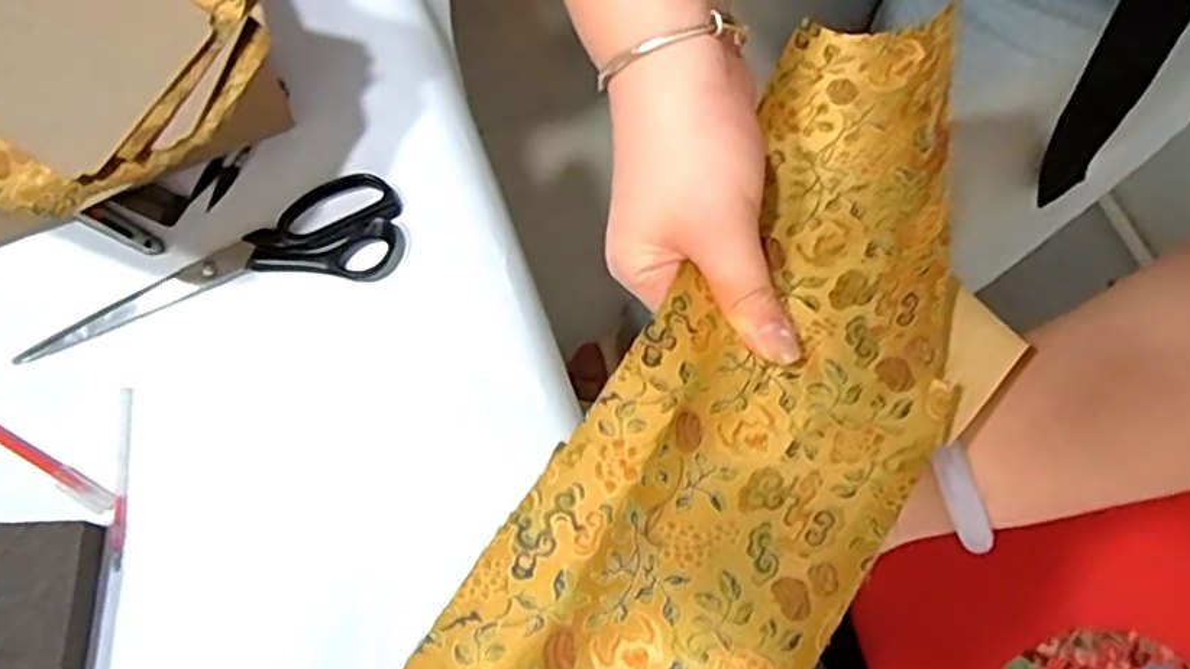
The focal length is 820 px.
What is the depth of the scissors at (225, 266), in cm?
51.3
